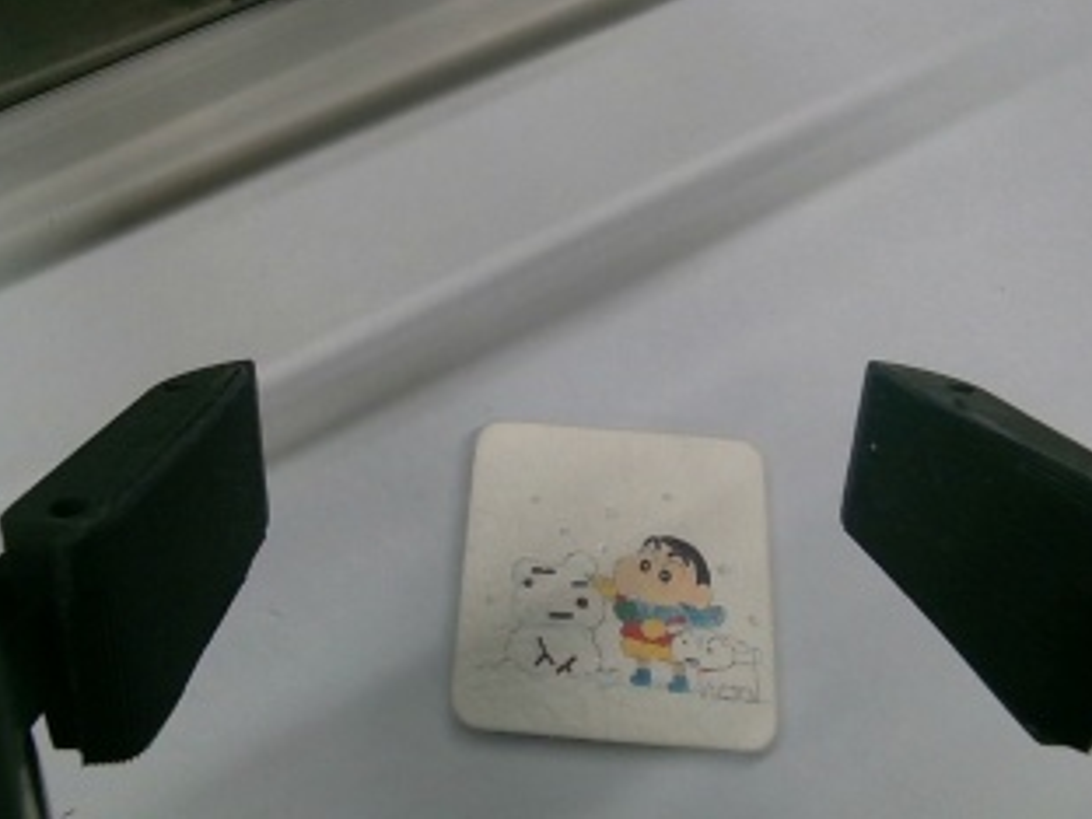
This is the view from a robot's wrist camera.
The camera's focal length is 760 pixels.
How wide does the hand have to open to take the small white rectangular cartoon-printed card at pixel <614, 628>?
roughly 5.8 centimetres

